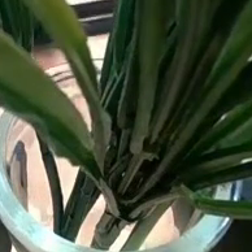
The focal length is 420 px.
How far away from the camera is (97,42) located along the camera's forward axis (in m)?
0.692

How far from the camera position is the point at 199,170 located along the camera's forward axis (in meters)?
0.080

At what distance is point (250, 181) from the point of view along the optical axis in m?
0.085

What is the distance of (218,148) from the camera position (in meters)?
0.076

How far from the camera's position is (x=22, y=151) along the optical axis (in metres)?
0.093

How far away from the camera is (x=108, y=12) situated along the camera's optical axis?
28.85 inches

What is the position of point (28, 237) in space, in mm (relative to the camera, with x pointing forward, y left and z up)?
(76, 18, -20)

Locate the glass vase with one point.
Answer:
[100, 207]

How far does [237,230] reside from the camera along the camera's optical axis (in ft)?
0.266

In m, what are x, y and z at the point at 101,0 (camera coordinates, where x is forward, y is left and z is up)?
(0.761, 0.045, 0.231)

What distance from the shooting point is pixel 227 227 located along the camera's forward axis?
83 millimetres

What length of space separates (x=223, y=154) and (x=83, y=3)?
71.9 centimetres
